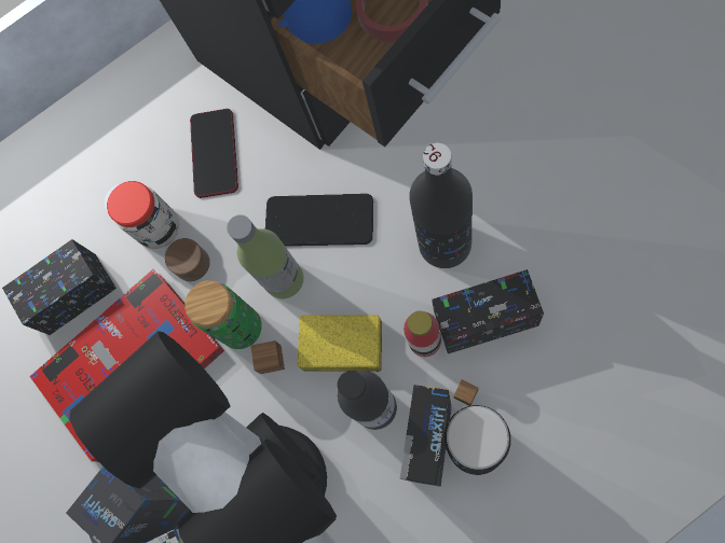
From the box at x=58, y=288, how far is the bottle at x=366, y=399? Give it in centimetres.
49.6cm.
So how far is the cylinder at x=187, y=260 from the surface at x=457, y=332? Give it in centimetres.
40.4cm.
Compare the depth of the box at x=58, y=288 and the bottle at x=366, y=399. Which is farther?
The box.
The surface at x=269, y=363: more than 200cm from the lens or not? True or false?
False.
Is the gap between the camera and the cylinder at x=187, y=260 smaller than 200cm? True or false?
True.
Answer this for the image: the surface at x=327, y=319 closer to the camera than the surface at x=189, y=402? True or false?
False.
How far does the surface at x=457, y=332 lie from the point of view of this shot? Give it in centimetres.
99.9cm.
